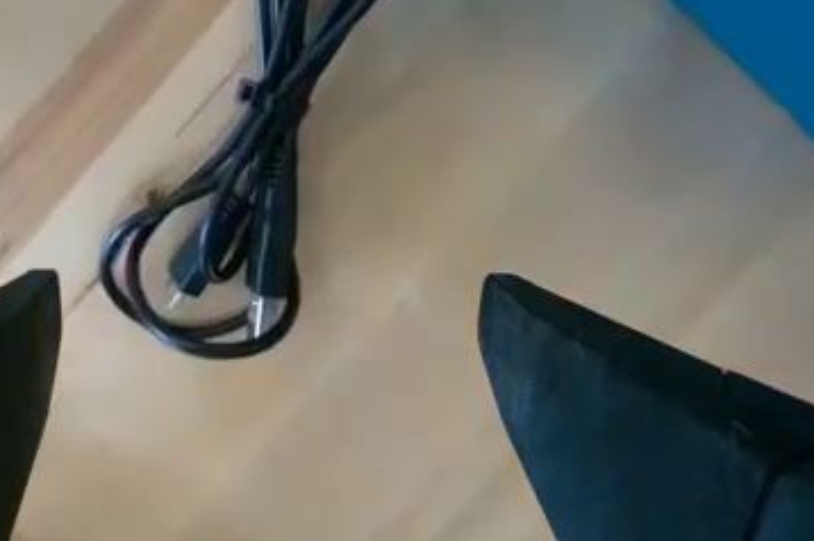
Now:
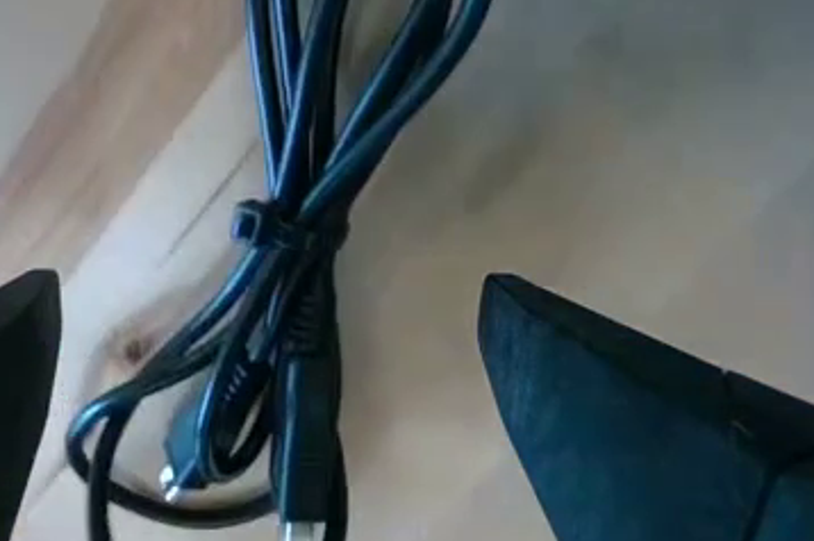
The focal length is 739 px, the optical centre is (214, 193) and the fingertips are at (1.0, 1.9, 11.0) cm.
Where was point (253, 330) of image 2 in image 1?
[242, 172]
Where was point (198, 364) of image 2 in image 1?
[205, 190]
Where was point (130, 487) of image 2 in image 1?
[147, 298]
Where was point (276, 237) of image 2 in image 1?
[264, 103]
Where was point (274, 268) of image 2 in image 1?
[260, 126]
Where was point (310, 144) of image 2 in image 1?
[287, 49]
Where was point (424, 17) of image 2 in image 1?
out of view
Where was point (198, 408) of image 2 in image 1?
[200, 229]
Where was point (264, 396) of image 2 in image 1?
[248, 220]
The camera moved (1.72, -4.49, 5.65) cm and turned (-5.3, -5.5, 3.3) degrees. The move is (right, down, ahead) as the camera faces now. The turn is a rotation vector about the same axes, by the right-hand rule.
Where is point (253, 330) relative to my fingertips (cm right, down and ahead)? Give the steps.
In image 1: (242, 172)
Lens distortion: small
With the camera's turn undone = (242, 172) rotated by (5.3, 5.5, -3.3) degrees = (311, 99)
Shift in y = 99 − 330 = -231 px
Pixels from centre = 99 − 193 = -94 px
Depth = (focal length × move down − pixels from centre × move ahead) / shift = (739 × (-4.49) − (-94) × 5.65) / (-231) = (-3318.11 − (-531.1)) / (-231) = -2787.01 / (-231) = 12.1 cm
Right of the camera = (x − centre x) × depth / focal length = (253 − 214) × 12.1 / 739 = 0.6 cm
Down from the camera = (y − centre y) × depth / focal length = (330 − 193) × 12.1 / 739 = 2.2 cm
From the fingertips = (right, down, depth) − fingertips = (0.6, 2.2, 12.1) − (1.0, 1.9, 11.0) = (-0.4, 0.3, 1.1) cm
Between the fingers? maybe
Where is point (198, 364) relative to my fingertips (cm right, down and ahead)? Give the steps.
In image 1: (205, 190)
Lens distortion: small
With the camera's turn undone = (205, 190) rotated by (5.3, 5.5, -3.3) degrees = (274, 120)
Shift in y = 120 − 364 = -244 px
Pixels from centre = 120 − 193 = -73 px
Depth = (focal length × move down − pixels from centre × move ahead) / shift = (739 × (-4.49) − (-73) × 5.65) / (-244) = (-3318.11 − (-412.45)) / (-244) = -2905.66 / (-244) = 11.9 cm
Right of the camera = (x − centre x) × depth / focal length = (198 − 214) × 11.9 / 739 = -0.3 cm
Down from the camera = (y − centre y) × depth / focal length = (364 − 193) × 11.9 / 739 = 2.8 cm
From the fingertips = (right, down, depth) − fingertips = (-0.3, 2.8, 11.9) − (1.0, 1.9, 11.0) = (-1.3, 0.9, 0.9) cm
Between the fingers? maybe
